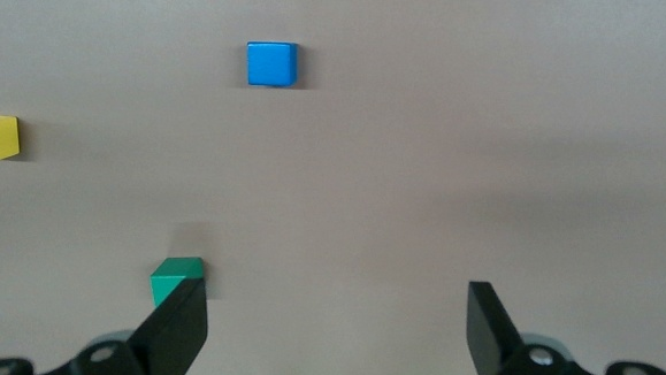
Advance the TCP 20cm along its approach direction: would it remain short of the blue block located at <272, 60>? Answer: Yep.
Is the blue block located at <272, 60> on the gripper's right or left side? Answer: left
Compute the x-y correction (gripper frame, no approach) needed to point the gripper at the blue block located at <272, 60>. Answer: Left by 10.0cm, up by 9.9cm.
